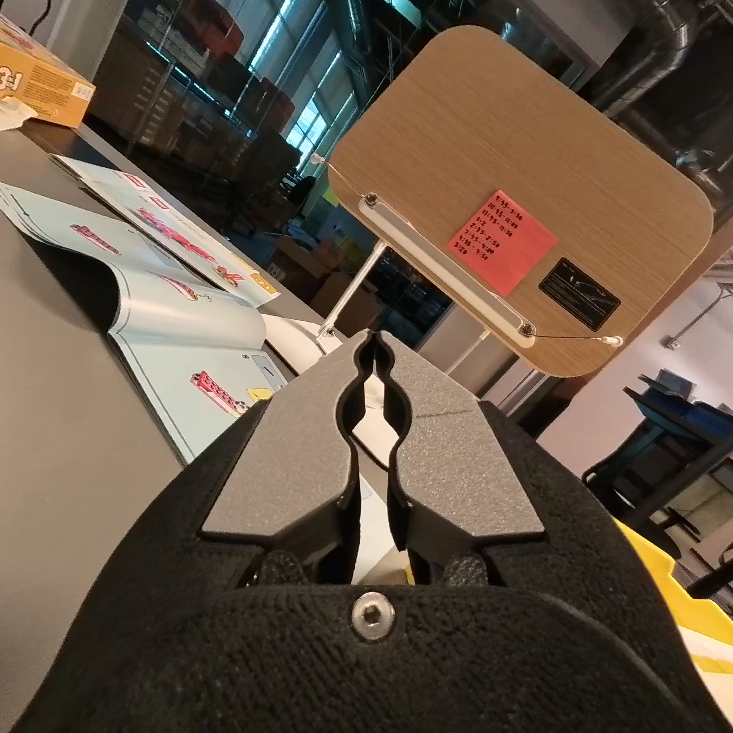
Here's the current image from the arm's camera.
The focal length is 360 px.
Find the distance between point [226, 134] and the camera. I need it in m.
The depth is 3.837m.
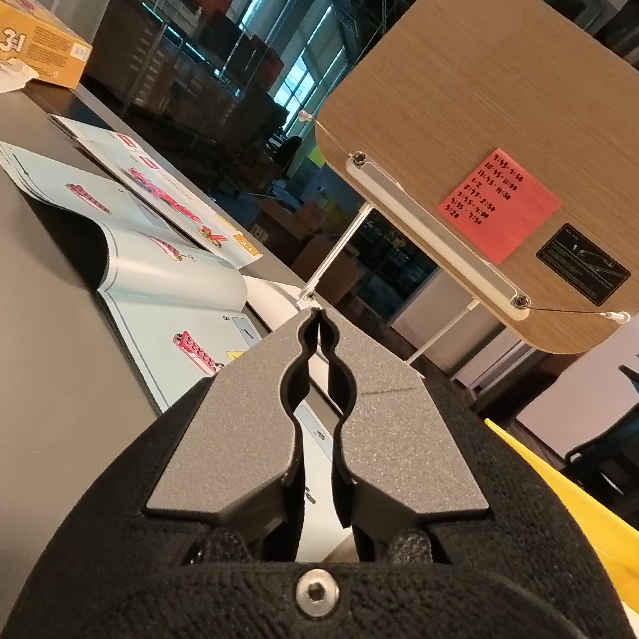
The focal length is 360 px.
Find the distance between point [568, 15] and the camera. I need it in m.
The depth is 2.980m.
